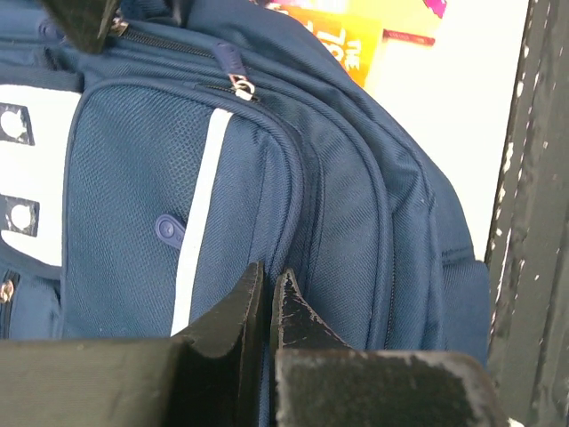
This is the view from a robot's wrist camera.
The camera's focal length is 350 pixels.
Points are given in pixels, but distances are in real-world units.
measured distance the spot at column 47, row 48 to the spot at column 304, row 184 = 18.3 centimeters
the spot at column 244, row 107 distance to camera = 15.5 centimeters
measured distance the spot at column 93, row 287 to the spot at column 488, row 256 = 24.8 centimeters
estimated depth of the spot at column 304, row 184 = 14.9 centimeters
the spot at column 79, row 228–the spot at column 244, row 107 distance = 12.2 centimeters
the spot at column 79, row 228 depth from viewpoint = 19.7 centimeters
